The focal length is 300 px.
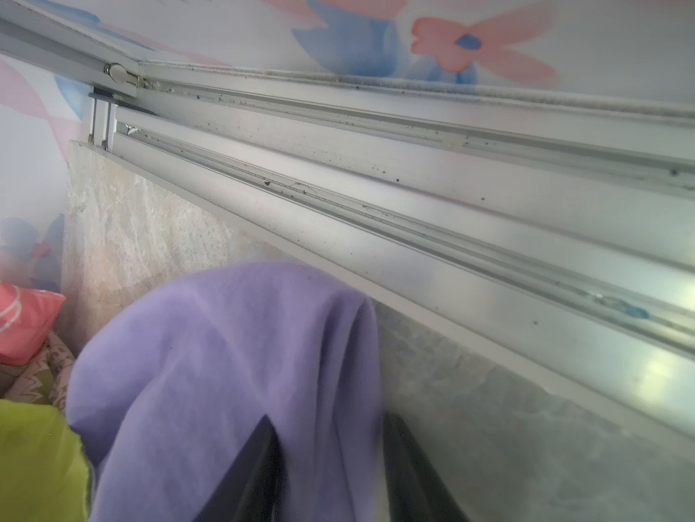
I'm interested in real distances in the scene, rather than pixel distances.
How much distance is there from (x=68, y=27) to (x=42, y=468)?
27.9 centimetres

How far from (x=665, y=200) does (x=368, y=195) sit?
0.09 meters

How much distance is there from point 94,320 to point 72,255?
0.206ft

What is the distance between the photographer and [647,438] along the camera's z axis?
6.9 cm

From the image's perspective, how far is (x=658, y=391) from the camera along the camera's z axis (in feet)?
0.26

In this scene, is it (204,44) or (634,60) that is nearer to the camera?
(634,60)

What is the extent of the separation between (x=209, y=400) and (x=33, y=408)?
6.31 inches

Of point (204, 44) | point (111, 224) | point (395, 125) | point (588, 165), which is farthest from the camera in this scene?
point (111, 224)

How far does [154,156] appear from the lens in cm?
19.5

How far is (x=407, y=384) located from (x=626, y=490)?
5.2 cm

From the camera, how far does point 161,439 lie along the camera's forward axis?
0.10 meters

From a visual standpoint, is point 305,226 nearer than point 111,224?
Yes

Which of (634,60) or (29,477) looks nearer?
(634,60)

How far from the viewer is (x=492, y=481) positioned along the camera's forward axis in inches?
3.34

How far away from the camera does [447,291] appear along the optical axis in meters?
0.10

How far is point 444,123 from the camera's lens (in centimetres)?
13.2

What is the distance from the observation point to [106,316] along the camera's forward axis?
8.31 inches

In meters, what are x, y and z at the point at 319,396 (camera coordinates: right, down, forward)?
(-0.008, 0.035, 0.082)

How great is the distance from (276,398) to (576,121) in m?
0.13

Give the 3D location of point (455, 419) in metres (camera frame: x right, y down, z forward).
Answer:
(0.031, 0.044, 0.089)

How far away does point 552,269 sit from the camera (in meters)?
0.09

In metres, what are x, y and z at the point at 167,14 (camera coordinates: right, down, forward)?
(-0.086, -0.109, 0.136)

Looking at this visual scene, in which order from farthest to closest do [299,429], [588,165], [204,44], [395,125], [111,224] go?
[111,224] → [204,44] → [395,125] → [588,165] → [299,429]
